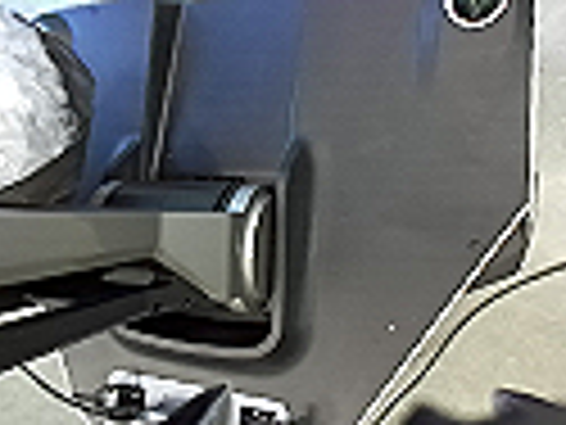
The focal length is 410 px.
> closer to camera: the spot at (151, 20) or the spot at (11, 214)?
The spot at (11, 214) is the nearer one.
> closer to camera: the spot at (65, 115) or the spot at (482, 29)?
The spot at (65, 115) is the nearer one.
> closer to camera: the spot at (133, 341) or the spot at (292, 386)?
The spot at (292, 386) is the nearer one.
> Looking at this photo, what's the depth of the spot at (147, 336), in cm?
The spot at (147, 336) sits about 51.2 cm away.
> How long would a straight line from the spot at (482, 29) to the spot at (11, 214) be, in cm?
It comes to 44.8 cm.
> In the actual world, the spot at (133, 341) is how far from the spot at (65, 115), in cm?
They're about 30.8 cm apart.
